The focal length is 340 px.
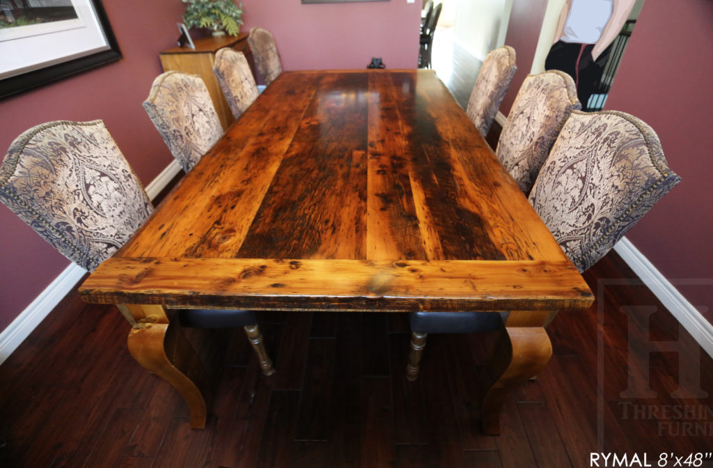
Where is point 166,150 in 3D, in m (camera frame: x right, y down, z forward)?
(-1.53, -0.67, 2.70)

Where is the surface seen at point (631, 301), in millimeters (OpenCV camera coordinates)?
(1346, 328, 1640)

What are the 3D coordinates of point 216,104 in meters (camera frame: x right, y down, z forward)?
(-1.26, -1.16, 3.02)

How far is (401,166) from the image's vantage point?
3.96 ft

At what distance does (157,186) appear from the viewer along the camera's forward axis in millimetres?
2533

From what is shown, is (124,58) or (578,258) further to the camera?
(124,58)

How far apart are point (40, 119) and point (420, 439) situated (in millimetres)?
2215

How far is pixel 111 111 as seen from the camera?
2115 mm

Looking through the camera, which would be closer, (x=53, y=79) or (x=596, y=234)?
(x=596, y=234)

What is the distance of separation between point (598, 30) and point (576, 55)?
0.21m

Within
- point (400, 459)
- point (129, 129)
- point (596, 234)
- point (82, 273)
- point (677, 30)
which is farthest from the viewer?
point (129, 129)

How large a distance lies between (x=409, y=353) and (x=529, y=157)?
930mm

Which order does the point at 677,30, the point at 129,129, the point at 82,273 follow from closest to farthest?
the point at 677,30 → the point at 82,273 → the point at 129,129

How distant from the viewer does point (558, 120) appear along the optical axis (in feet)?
4.06

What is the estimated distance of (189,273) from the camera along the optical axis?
0.78 meters

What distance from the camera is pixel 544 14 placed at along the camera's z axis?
2742 mm

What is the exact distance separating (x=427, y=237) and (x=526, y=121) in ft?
3.03

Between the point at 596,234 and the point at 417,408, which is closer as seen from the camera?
the point at 596,234

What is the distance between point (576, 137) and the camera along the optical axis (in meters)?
1.07

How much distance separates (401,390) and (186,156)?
4.27 feet

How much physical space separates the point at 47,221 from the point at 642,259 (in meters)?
2.47

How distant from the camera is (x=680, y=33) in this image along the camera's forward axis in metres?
1.44

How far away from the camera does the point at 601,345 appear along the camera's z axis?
1.44 metres
